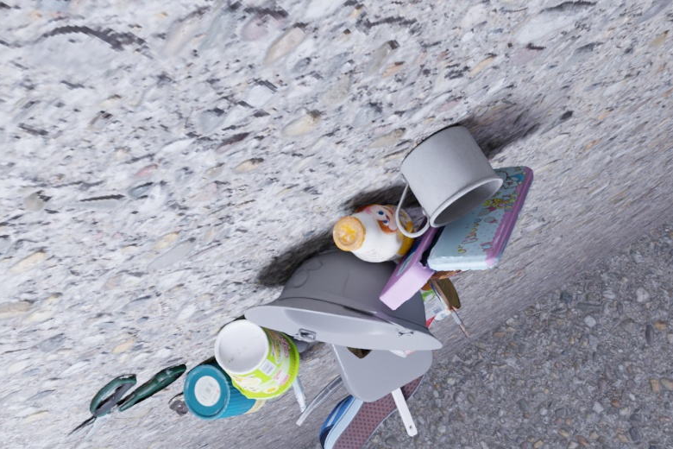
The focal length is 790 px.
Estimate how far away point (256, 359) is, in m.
0.977
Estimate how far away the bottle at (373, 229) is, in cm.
84.5
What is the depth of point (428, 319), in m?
1.191
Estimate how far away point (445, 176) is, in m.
0.763
